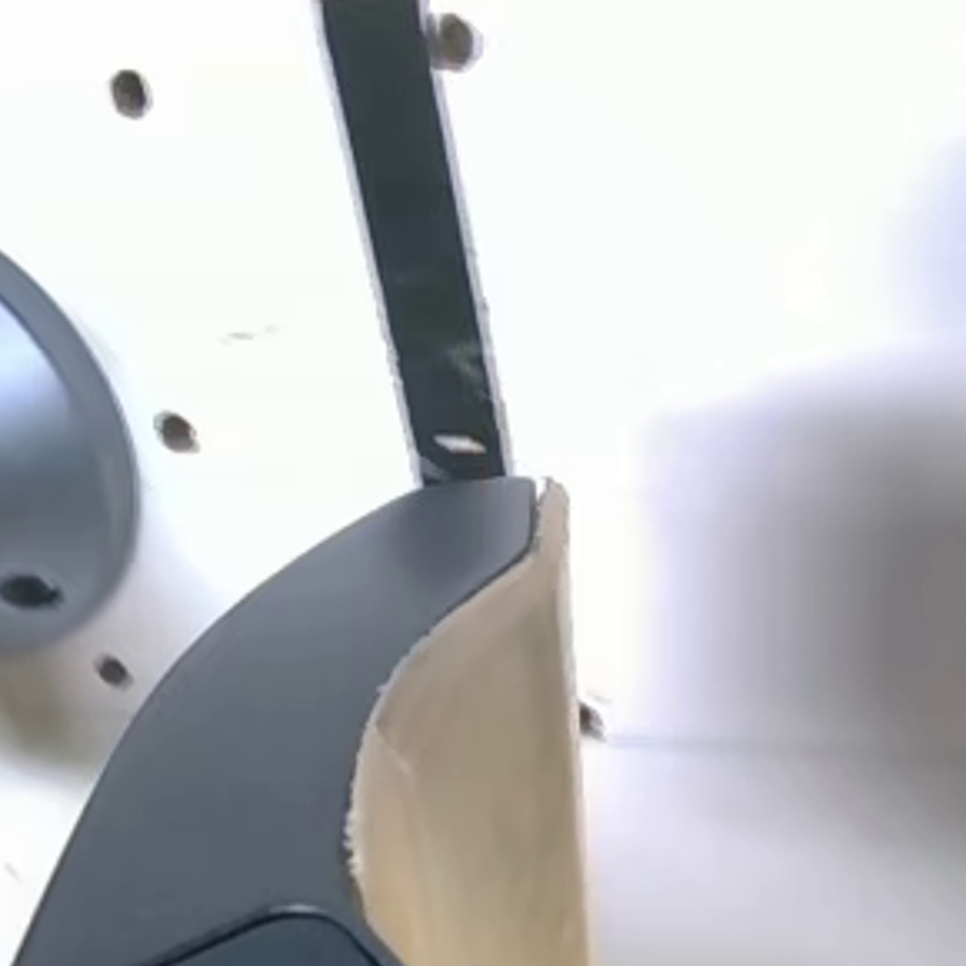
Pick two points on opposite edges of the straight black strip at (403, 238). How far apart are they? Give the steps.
True span ≈ 1.9 cm
Endpoints: (370, 245), (465, 227)
Apparent span = sqrt((465 - 370)^2 + (245 - 227)^2) = 97 px
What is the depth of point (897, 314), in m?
0.220
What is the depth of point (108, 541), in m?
0.281
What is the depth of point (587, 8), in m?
0.210
